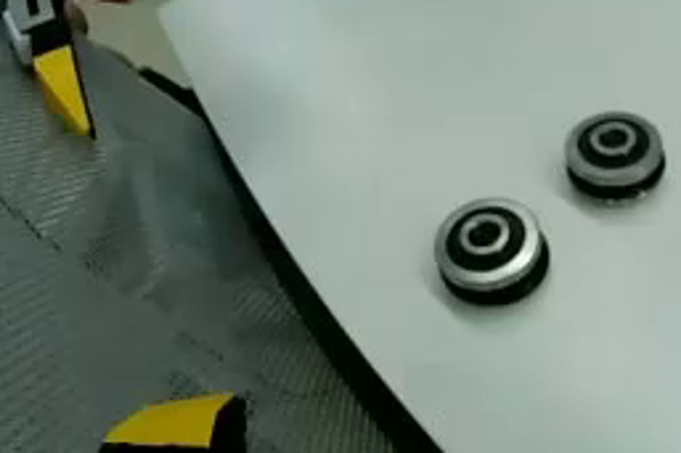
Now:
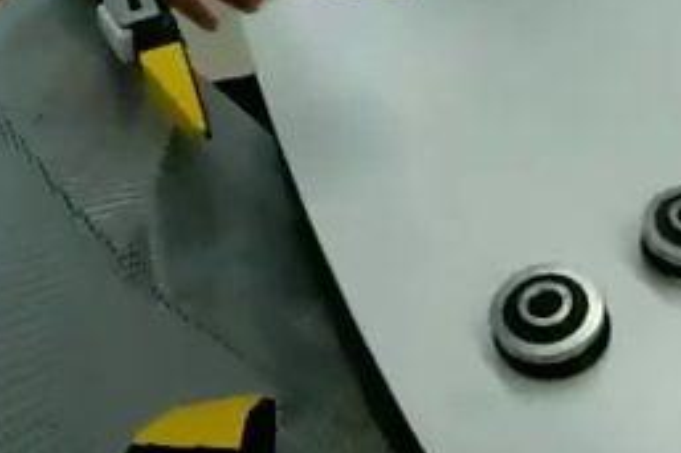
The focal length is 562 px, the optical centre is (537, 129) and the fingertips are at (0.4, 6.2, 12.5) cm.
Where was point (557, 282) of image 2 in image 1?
[494, 213]
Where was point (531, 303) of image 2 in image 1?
[471, 235]
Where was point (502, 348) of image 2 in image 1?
[448, 280]
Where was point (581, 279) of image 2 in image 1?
[516, 208]
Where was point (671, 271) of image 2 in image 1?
[598, 192]
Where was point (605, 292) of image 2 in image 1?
[538, 218]
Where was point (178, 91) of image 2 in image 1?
[65, 94]
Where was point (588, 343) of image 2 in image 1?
[529, 267]
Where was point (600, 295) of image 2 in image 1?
[534, 221]
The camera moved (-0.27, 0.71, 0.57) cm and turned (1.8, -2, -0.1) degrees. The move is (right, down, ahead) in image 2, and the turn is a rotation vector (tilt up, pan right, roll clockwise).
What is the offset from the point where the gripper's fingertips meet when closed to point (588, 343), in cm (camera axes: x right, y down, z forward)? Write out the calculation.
Same point in image 1: (529, 267)
Lens distortion: too large to triangulate
Depth ~ 18.4 cm
Right of the camera ~ 1.8 cm
Down from the camera ~ 7.4 cm
Offset = (right, down, depth) - fingertips = (1.8, 7.4, 18.4) - (0.4, 6.2, 12.5) = (1.4, 1.2, 5.9) cm
Would the fingertips close on that exact spot? no
